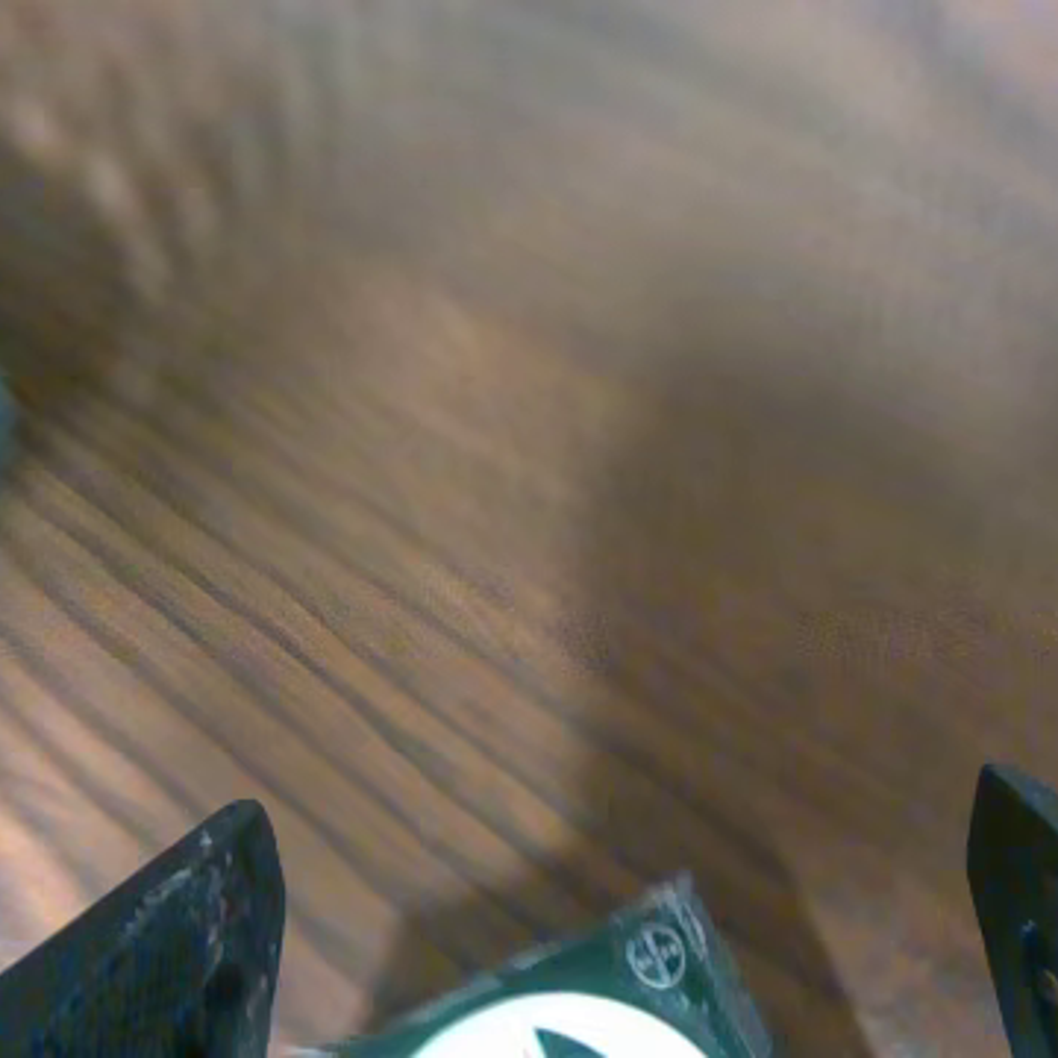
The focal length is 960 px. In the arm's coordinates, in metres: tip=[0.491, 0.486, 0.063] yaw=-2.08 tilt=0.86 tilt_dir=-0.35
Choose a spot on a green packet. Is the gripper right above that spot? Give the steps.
Green packet: pixel (618, 994)
Where the gripper would land: (648, 893)
Error right in the image ≈ -0.004 m
Error up in the image ≈ -0.013 m
Image right, in the arm's axes = (cos(yaw), sin(yaw)) = (cos(-2.08), sin(-2.08)) = (-0.487, -0.873)
Image up, in the arm's axes = (-sin(yaw), cos(yaw)) = (0.873, -0.487)
Move = error right × image right + error up × image up = -0.004 × (-0.487, -0.873) + (-0.013) × (0.873, -0.487) = (-0.009, 0.010) m
Goal = tip + move = (0.491, 0.486) + (-0.009, 0.010) = (0.482, 0.496) m
Distance to move = √((-0.009)² + 0.010²) = 0.013 m
Lined up (within 0.02 m)? 0.013 < 0.02, so yes
